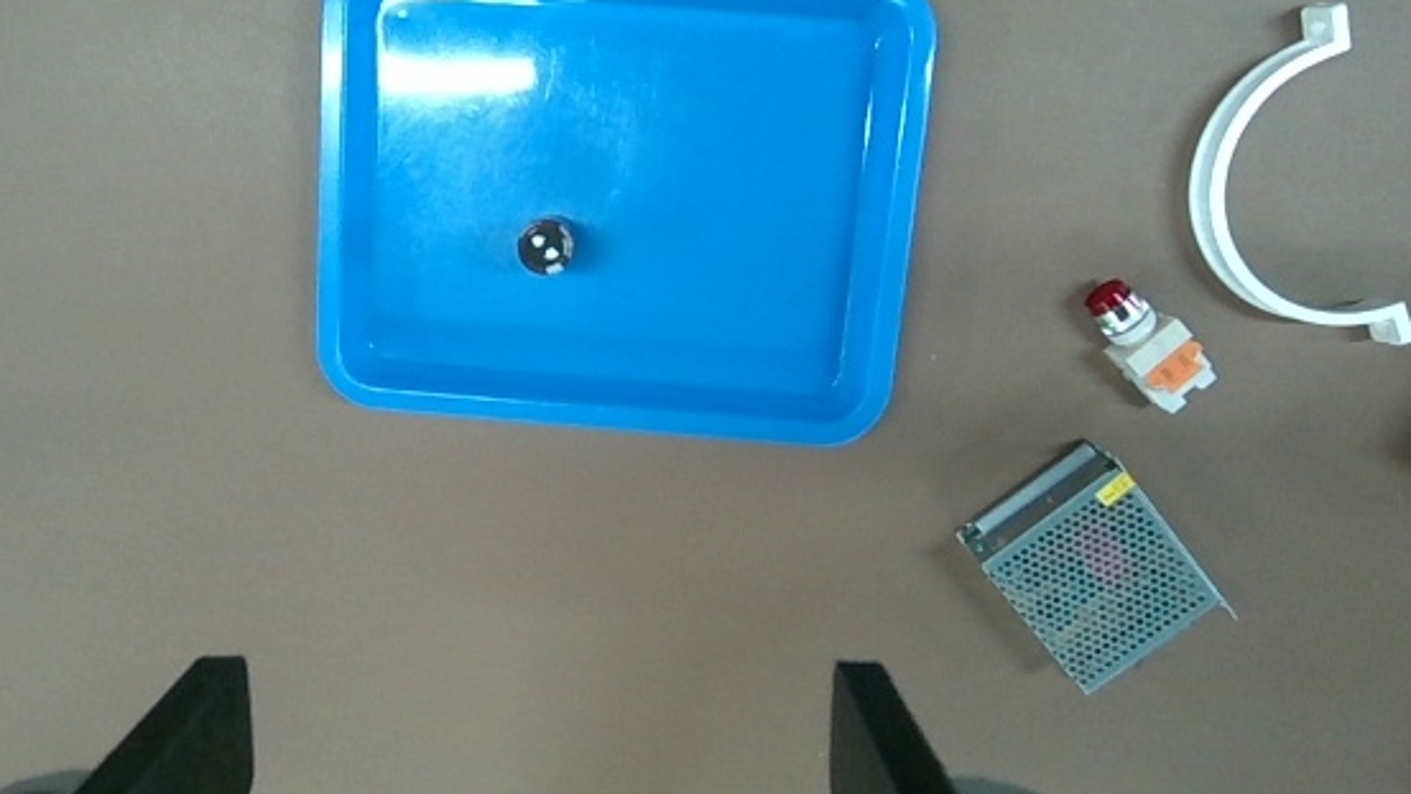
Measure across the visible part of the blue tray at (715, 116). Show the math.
Physical size ≈ 32.9 cm
Edge pixels: (323, 164), (911, 212)
Size in pixels = √((911 - 323)² + (212 - 164)²) = 590 px
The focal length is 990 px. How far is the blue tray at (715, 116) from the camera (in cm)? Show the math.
Distance from the camera = focal length × physical size / size in pixels = 990 × 32.9 / 590 = 55.2 cm
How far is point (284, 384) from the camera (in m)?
0.608
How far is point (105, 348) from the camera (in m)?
0.607
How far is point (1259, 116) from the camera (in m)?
0.561
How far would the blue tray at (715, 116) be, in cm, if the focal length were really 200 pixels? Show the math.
Distance from the camera = focal length × physical size / size in pixels = 200 × 32.9 / 590 = 11.2 cm
